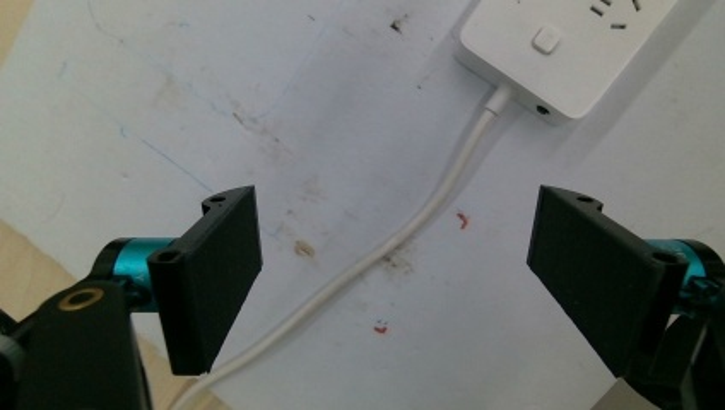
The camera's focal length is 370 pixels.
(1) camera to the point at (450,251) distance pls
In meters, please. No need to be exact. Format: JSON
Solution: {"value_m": 0.25}
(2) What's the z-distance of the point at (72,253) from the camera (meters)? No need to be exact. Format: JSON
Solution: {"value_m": 0.30}
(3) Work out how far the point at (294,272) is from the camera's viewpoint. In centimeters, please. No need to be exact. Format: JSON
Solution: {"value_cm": 27}
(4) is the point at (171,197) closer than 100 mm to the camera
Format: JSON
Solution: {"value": false}
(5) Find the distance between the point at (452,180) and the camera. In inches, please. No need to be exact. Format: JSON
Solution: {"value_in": 10}
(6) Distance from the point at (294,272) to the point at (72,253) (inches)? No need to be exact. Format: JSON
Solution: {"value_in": 7}
